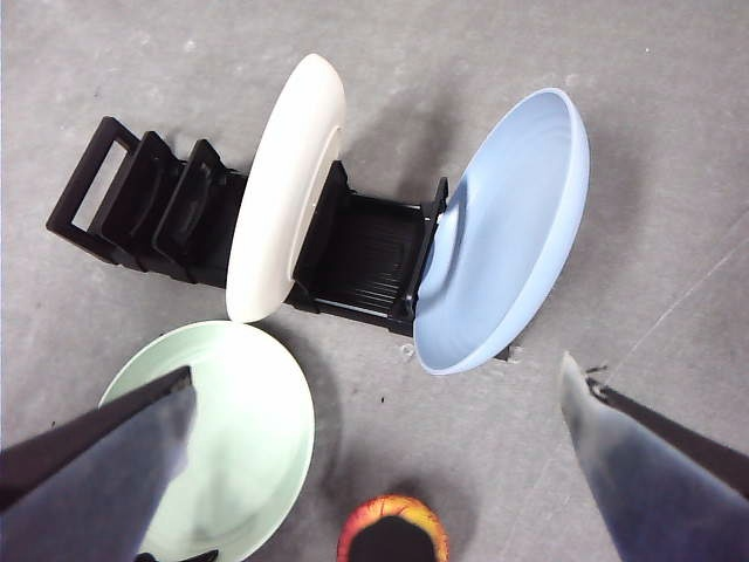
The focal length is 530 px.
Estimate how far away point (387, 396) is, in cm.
42.3
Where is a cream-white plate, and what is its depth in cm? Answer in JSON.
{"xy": [287, 189], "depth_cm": 29.9}
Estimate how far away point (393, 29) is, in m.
0.559
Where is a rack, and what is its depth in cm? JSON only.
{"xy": [142, 193], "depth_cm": 46.3}
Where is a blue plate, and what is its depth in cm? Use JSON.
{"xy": [509, 234], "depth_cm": 36.0}
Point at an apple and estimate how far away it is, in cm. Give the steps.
Position in the image: (392, 520)
Edges: (343, 528), (442, 528)
Apparent span = 442 - 343 = 99 px
True span ≈ 6.4 cm
Distance = focal length × true span / apparent span = 530 × 6.4 / 99 = 34.3 cm
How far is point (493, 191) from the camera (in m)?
0.404
